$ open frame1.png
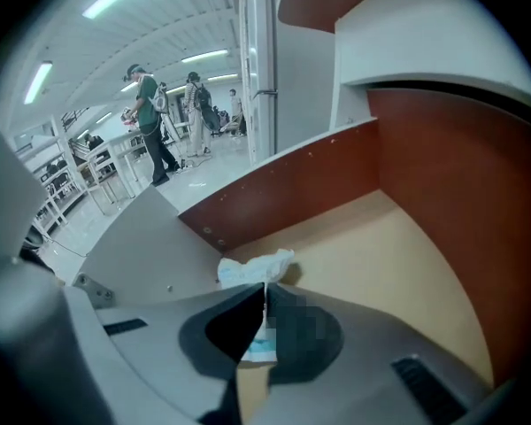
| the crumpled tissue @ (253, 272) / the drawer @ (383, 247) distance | 13.8 centimeters. |
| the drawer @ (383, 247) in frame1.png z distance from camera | 11.0 centimeters. |
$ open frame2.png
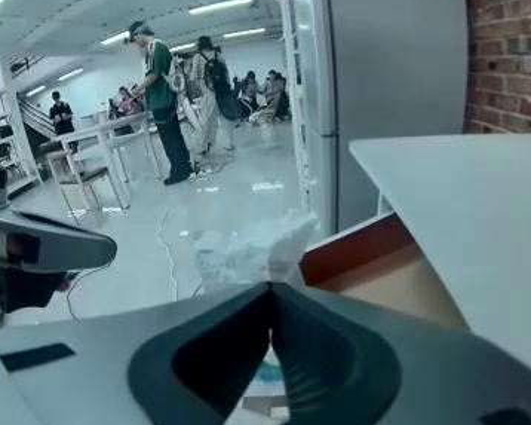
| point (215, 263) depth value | 14.5 centimeters. |
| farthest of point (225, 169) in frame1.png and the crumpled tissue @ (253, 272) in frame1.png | Point (225, 169) in frame1.png. |
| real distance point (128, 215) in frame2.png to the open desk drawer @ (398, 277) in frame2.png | 206.5 centimeters. |
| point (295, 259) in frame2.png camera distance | 12.6 centimeters. |
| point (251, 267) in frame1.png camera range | 12.4 centimeters. |
